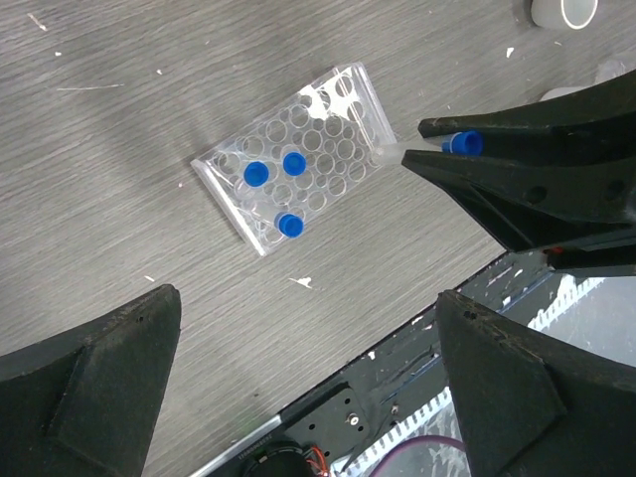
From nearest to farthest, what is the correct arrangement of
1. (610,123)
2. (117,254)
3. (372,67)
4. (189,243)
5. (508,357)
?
(508,357) < (610,123) < (117,254) < (189,243) < (372,67)

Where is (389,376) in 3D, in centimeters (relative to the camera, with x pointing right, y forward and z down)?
(7.1, 42.8, 13.7)

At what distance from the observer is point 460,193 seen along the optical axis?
23.1 centimetres

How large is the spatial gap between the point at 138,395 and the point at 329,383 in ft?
1.001

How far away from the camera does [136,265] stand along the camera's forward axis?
294 millimetres

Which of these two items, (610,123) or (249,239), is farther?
(249,239)

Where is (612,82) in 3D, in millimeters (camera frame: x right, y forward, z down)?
(114, 166, -60)

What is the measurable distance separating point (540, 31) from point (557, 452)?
434 millimetres

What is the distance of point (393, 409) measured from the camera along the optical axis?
43.4 centimetres

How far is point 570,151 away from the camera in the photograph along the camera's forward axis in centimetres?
18.6

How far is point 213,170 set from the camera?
11.19 inches

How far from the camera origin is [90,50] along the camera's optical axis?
251 millimetres

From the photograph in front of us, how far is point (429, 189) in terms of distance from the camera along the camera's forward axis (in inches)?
15.42

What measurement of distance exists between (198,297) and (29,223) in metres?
0.119

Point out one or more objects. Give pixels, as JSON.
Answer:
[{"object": "tray", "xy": [329, 135]}]

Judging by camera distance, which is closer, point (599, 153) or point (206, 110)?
point (599, 153)

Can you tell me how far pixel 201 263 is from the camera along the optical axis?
31.5 cm

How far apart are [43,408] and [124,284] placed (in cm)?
23.7
